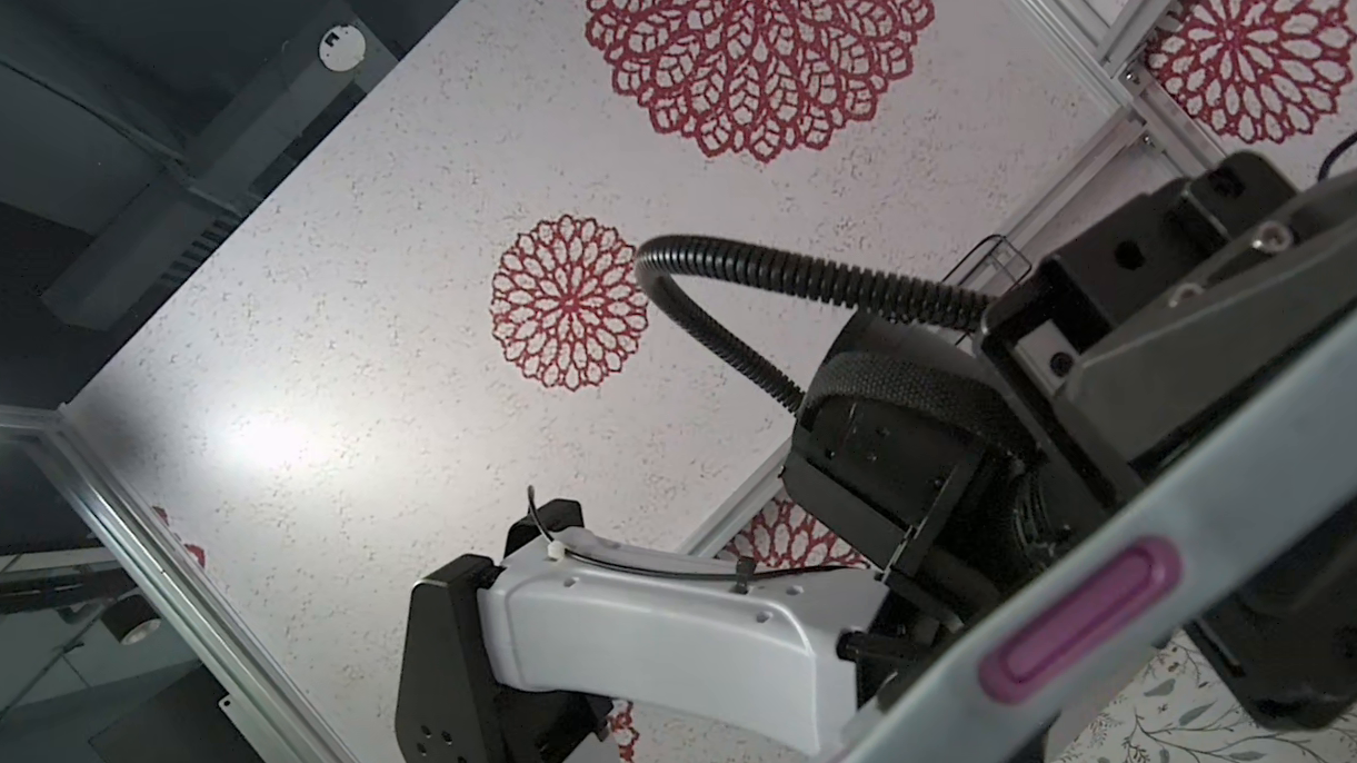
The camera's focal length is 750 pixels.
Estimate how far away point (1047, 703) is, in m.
0.080
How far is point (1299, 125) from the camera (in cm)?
65.2
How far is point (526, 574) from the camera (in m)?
0.332
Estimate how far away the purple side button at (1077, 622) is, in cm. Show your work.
Real span ≈ 2.4 cm
Opposite edges: (986, 693), (1175, 548)
Span in the image = √((1175 - 986)² + (693 - 548)²) = 238 px
Distance = focal length · real span / span in the image = 750 · 2.4 / 238 = 7.6 cm
